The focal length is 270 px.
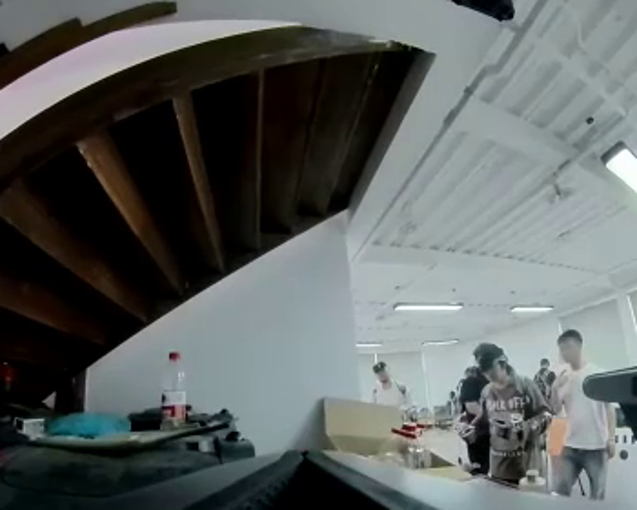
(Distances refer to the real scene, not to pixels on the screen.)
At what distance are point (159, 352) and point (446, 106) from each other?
2.000m

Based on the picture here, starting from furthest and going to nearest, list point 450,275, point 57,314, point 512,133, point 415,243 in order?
point 450,275 → point 415,243 → point 512,133 → point 57,314

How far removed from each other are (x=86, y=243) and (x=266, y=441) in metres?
1.381

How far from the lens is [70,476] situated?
0.223 meters

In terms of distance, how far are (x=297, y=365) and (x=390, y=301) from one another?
9.841ft

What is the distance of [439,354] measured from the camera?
571.3 cm

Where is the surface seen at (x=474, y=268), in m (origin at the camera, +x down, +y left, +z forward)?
(0.110, -1.946, 3.234)

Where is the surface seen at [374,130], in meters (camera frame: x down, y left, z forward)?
(-0.720, -0.316, 1.558)

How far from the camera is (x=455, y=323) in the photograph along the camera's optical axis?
5.034 m

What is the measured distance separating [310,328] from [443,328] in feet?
14.782

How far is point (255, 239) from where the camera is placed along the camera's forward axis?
163.4cm

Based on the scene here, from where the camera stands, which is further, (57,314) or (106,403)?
(106,403)

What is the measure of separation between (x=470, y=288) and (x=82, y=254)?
4.586 metres

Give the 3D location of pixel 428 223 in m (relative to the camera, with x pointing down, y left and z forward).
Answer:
(-0.321, -1.028, 2.544)

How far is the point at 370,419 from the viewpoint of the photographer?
1.476 meters

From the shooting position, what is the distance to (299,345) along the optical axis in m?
1.656

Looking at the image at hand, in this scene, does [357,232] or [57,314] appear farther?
[357,232]

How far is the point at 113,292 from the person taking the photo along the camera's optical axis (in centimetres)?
106.0

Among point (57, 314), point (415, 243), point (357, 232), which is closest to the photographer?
point (57, 314)

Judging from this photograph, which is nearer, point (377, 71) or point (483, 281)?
point (377, 71)

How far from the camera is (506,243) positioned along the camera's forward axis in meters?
2.861

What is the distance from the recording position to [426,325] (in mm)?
5198

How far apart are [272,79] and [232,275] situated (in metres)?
1.147
